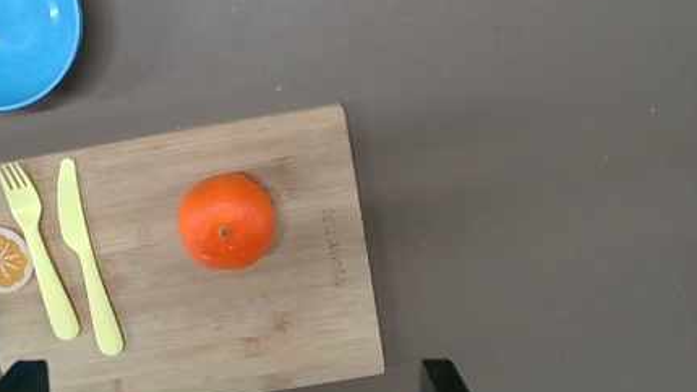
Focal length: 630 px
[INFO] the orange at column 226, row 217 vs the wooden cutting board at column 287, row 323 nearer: The orange
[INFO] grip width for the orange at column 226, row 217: 73 mm
